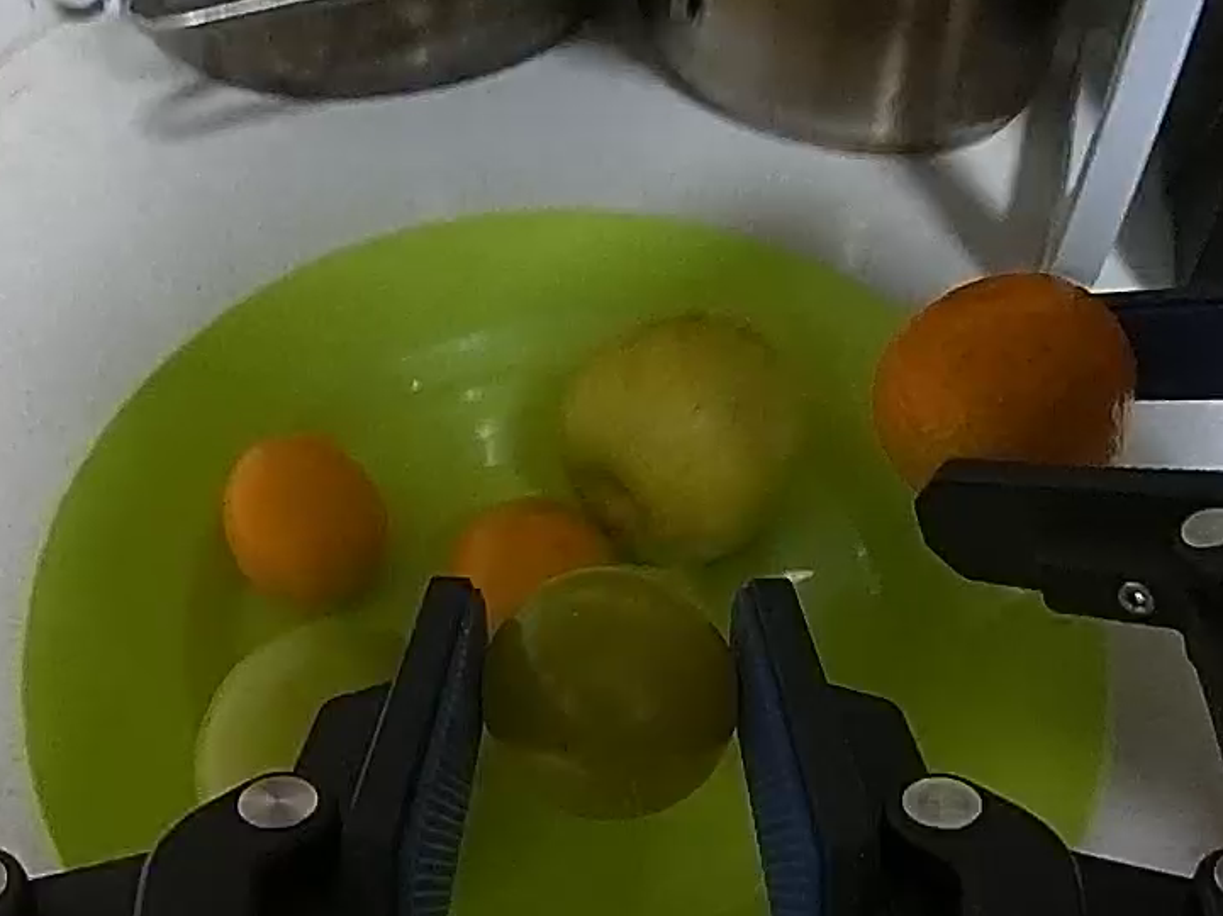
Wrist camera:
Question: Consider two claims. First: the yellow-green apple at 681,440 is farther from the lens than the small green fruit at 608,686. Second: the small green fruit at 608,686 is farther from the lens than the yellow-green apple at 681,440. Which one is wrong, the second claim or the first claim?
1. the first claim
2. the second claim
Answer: 2.

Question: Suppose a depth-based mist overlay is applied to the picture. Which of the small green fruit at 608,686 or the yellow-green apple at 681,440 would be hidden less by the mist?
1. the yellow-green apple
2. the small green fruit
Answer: 2.

